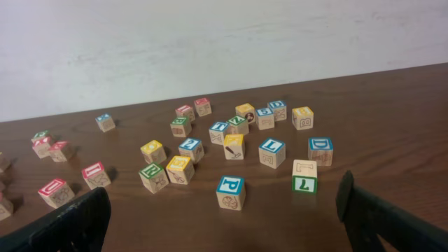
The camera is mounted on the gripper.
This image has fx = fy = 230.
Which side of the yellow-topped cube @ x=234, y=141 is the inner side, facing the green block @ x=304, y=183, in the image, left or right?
right
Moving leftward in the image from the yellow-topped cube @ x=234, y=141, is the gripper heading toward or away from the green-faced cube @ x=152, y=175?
toward
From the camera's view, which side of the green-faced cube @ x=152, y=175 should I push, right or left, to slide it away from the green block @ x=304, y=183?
right
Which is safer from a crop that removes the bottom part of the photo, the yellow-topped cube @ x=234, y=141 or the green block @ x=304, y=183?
the yellow-topped cube
